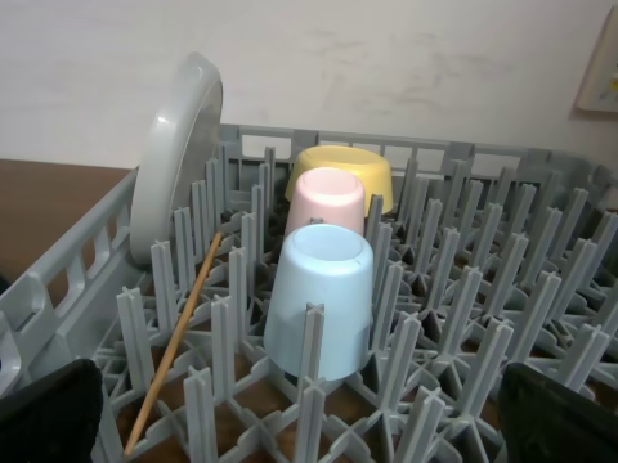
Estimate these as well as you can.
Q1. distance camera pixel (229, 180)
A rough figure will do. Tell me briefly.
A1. About 0.53 m from the camera.

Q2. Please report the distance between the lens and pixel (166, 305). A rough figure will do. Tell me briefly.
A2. Maybe 0.30 m.

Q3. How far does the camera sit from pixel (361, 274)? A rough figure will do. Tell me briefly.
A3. Around 0.26 m.

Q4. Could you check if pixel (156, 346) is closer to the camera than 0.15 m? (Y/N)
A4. N

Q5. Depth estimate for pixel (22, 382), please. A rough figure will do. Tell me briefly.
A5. Roughly 0.22 m from the viewpoint.

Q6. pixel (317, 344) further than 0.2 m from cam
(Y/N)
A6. Y

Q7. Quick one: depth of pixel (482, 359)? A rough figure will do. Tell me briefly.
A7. Looks like 0.25 m.

